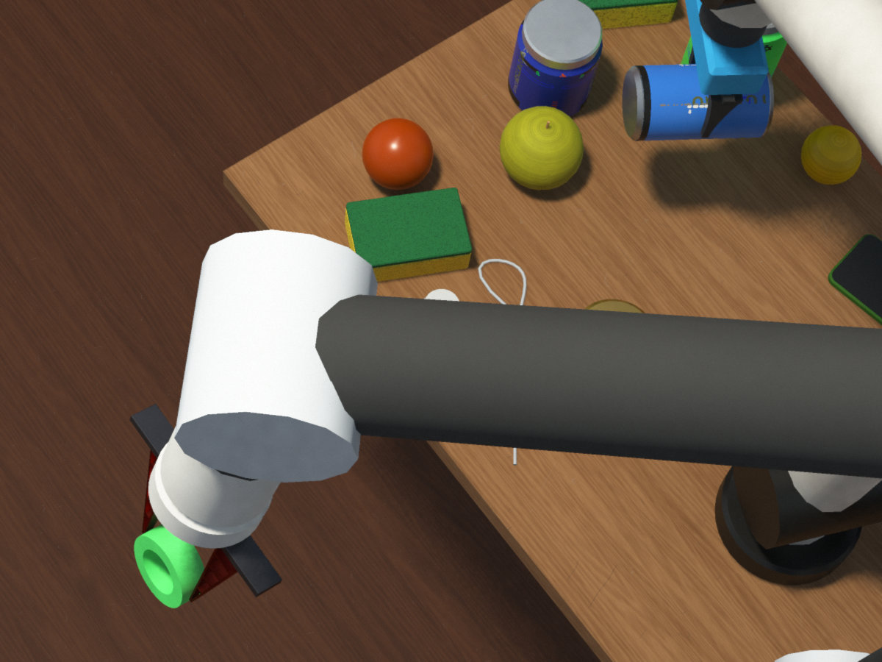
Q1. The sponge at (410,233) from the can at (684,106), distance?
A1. Estimated: 0.27 m.

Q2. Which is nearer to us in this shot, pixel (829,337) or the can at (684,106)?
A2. Pixel (829,337), I think.

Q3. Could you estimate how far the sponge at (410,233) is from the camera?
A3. Around 1.66 m.

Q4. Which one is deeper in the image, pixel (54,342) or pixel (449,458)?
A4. The farther one is pixel (54,342).

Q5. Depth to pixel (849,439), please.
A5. The depth is 0.86 m.

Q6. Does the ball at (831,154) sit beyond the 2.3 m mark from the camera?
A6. No.

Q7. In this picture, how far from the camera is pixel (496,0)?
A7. Estimated at 2.86 m.

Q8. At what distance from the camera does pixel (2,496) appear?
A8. It's roughly 2.44 m from the lens.

